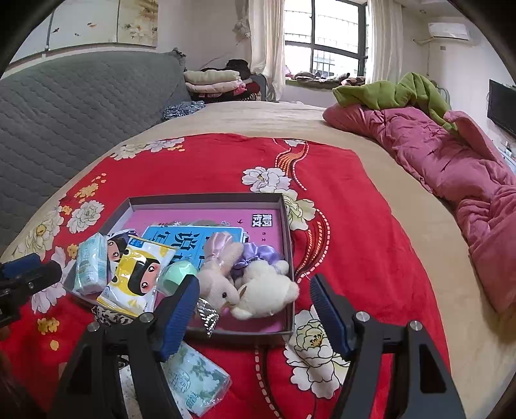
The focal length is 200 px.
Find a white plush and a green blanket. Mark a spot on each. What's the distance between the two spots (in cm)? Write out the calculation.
White plush: pixel (266, 291), depth ≈ 16.4 cm
Green blanket: pixel (346, 95), depth ≈ 70.9 cm
Offset in the image plane ≈ 78.9 cm
Depth offset = 70.9 − 16.4 = 54.5 cm
Total distance = √(offset in the image plane² + depth offset²) = √(78.9² + 54.5²) = 95.9 cm
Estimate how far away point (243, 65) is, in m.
1.883
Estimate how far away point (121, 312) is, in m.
0.153
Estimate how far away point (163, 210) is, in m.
0.338
